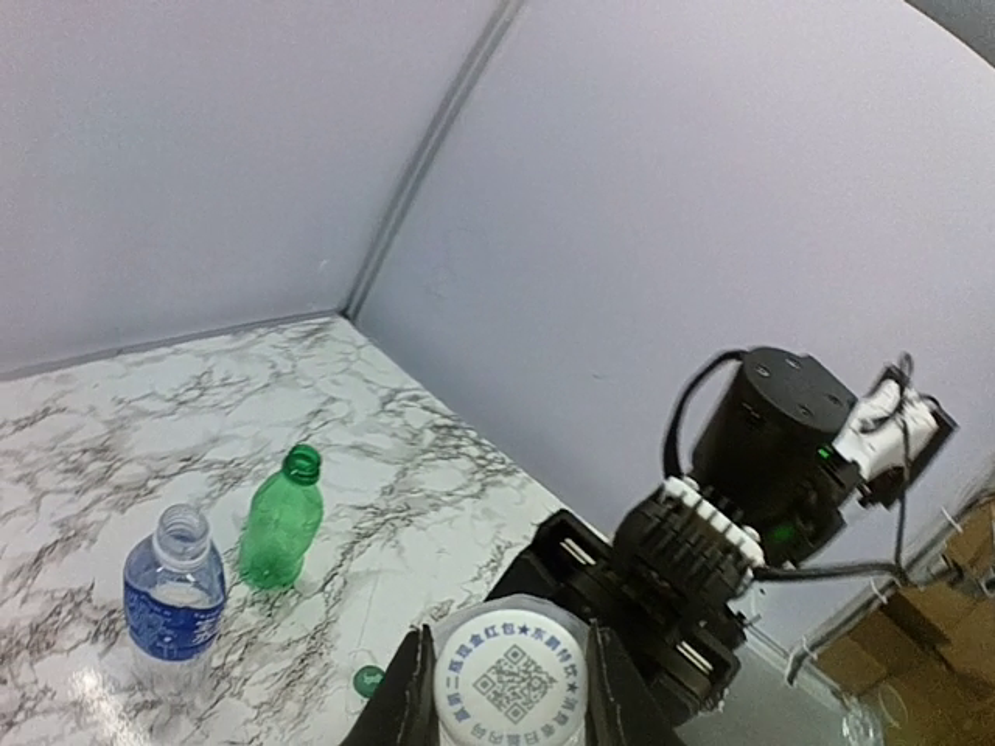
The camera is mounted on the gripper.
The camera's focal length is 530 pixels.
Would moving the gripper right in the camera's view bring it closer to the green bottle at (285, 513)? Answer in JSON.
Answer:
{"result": "no"}
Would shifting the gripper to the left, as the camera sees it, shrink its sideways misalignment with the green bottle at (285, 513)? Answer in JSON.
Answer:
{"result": "yes"}
